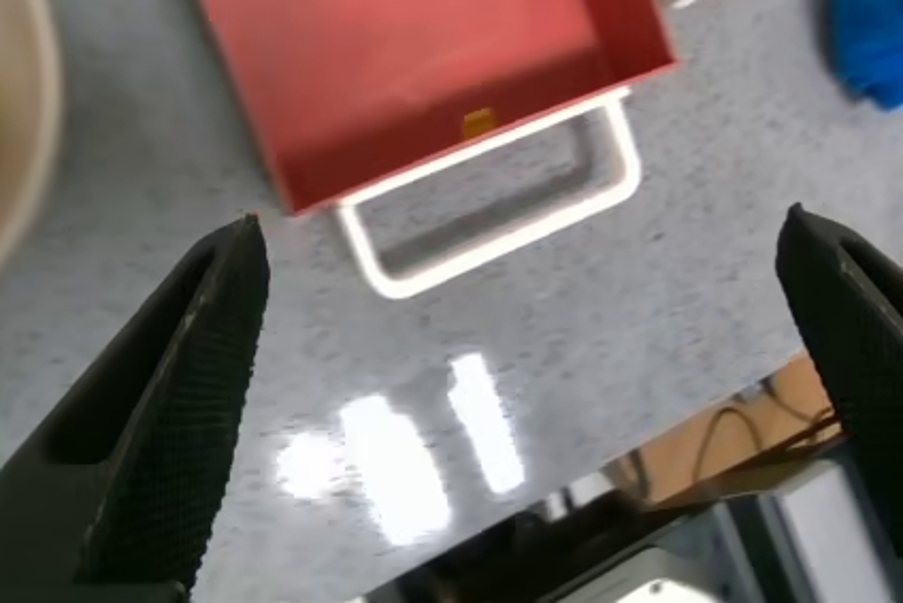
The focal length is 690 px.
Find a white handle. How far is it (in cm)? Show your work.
Pixel: (520, 233)
Edges: (354, 256), (633, 141)
Size in the image = √((633 - 354)² + (256 - 141)²) = 302 px
Physical size ≈ 15.2 cm
Distance = focal length × physical size / size in the image = 690 × 15.2 / 302 = 34.7 cm
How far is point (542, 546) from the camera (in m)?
0.51
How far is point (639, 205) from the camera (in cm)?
39.3
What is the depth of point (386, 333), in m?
0.35
